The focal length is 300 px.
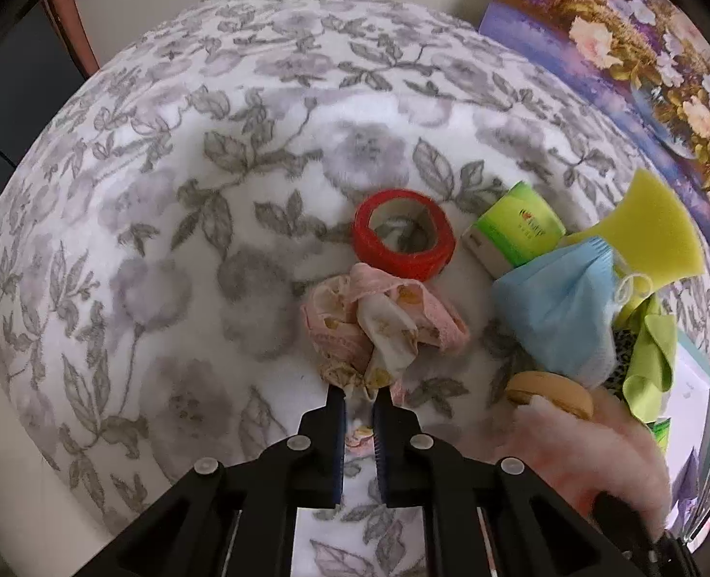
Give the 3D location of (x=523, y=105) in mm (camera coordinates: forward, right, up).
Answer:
(227, 173, 194)

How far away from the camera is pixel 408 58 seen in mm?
230

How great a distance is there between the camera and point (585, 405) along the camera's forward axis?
10.3 cm

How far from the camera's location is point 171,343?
14.1 cm

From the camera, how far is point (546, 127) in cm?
19.9

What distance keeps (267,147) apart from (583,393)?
0.778 ft

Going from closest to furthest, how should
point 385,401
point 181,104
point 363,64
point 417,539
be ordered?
1. point 385,401
2. point 417,539
3. point 181,104
4. point 363,64

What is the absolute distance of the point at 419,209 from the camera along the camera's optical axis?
0.162 meters

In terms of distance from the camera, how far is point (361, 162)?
182mm

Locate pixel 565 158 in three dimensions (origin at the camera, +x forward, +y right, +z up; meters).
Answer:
(0.209, 0.197, 0.127)

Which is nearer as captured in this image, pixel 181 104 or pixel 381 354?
pixel 381 354

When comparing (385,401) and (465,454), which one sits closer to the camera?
(385,401)

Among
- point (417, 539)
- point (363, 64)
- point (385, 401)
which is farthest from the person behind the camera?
point (363, 64)

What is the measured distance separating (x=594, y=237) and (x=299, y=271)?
0.165 metres

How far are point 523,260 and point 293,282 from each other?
5.03 inches

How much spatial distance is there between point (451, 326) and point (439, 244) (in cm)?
4.3

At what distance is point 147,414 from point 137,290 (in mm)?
75

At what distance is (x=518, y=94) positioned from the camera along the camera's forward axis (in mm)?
232

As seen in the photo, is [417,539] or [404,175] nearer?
[417,539]

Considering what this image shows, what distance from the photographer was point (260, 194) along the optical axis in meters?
0.170

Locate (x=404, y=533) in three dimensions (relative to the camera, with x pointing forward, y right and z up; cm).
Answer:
(12.1, 2.8, -13.4)

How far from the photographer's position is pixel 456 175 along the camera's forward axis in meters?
0.186

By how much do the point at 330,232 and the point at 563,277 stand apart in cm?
12.8
